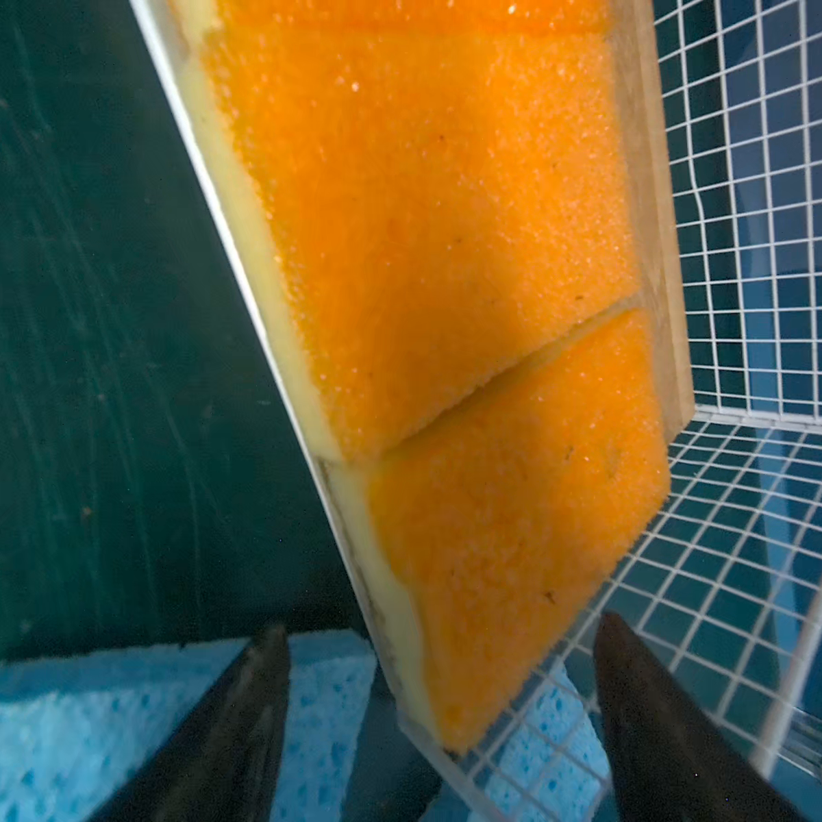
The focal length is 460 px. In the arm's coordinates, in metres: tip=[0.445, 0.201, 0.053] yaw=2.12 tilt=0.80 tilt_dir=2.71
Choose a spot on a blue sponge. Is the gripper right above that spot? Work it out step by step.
Blue sponge: at (61, 723)
Spot straight below the gripper: (407, 626)
Gap right in the picture: about -0.058 m
Gap up in the picture: about -0.002 m
Picture right, in the arm's axes = (cos(yaw), sin(yaw)) = (cos(2.12), sin(2.12)) = (-0.522, 0.853)
Picture up, in the arm's axes = (-sin(yaw), cos(yaw)) = (-0.853, -0.522)
Move = gap right * picture right + gap up * picture up = -0.058 * (-0.522, 0.853) + (-0.002) * (-0.853, -0.522) = (0.032, -0.048) m
New position = tip + move = (0.445, 0.201) + (0.032, -0.048) = (0.477, 0.153) m
Length of the move = sqrt(0.032^2 + (-0.048)^2) = 0.058 m
Lined up (within 0.02 m)? 0.058 >= 0.02, so no
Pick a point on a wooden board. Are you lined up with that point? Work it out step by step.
Wooden board: at (632, 38)
Spot straight below the gripper: (407, 626)
Gap right in the picture: about 0.120 m
Gap up in the picture: about 0.167 m
Picture right, in the arm's axes = (cos(yaw), sin(yaw)) = (cos(2.12), sin(2.12)) = (-0.522, 0.853)
Picture up, in the arm's axes = (-sin(yaw), cos(yaw)) = (-0.853, -0.522)
Move = gap right * picture right + gap up * picture up = 0.120 * (-0.522, 0.853) + 0.167 * (-0.853, -0.522) = (-0.205, 0.015) m
New position = tip + move = (0.445, 0.201) + (-0.205, 0.015) = (0.240, 0.216) m
Length of the move = sqrt((-0.205)^2 + 0.015^2) = 0.206 m
Lined up (within 0.02 m)? 0.206 >= 0.02, so no
